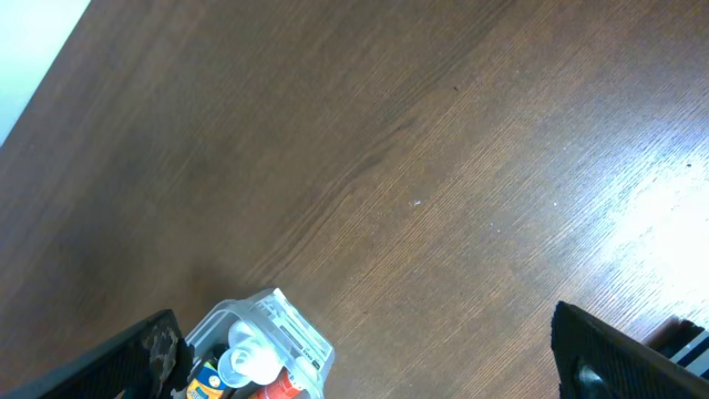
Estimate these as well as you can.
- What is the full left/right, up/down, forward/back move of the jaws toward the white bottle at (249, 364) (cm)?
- 10.0 centimeters to the left / 22.2 centimeters down / 17.8 centimeters forward.
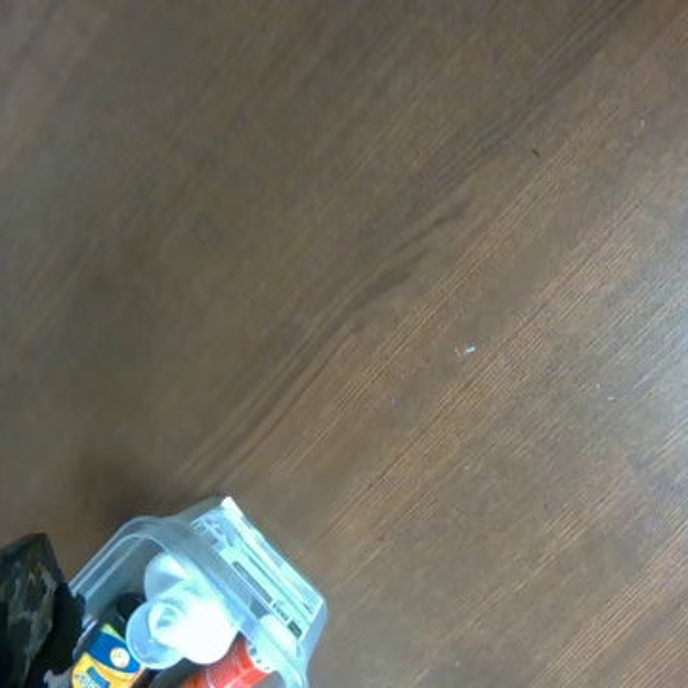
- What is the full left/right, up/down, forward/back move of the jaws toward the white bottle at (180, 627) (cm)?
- 10.0 centimeters to the left / 22.1 centimeters down / 17.8 centimeters forward.
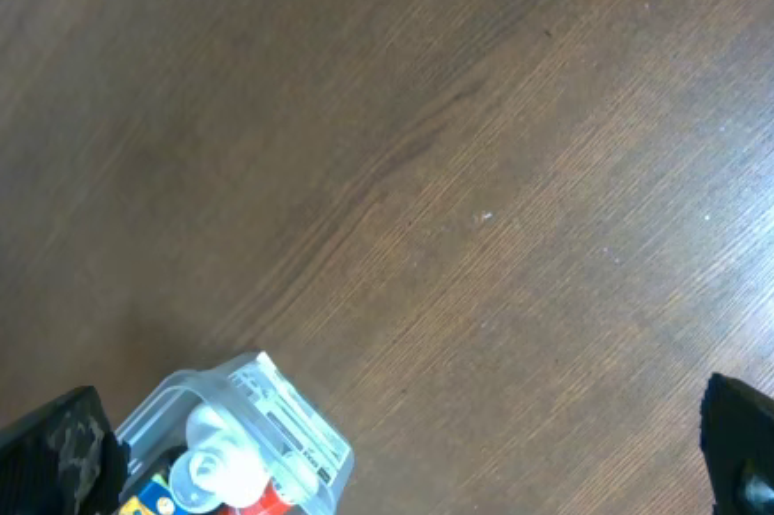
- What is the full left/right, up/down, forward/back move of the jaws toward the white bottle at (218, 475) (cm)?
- 10.0 centimeters to the left / 22.3 centimeters down / 17.8 centimeters forward.
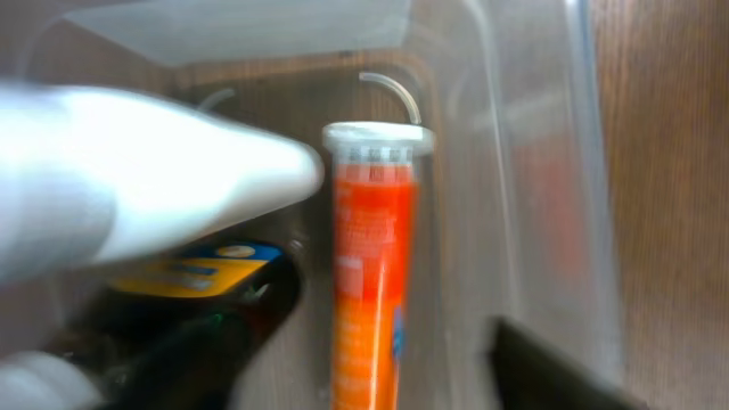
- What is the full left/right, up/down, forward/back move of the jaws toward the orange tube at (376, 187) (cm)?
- 0.4 centimeters to the right / 2.4 centimeters up / 4.2 centimeters forward.
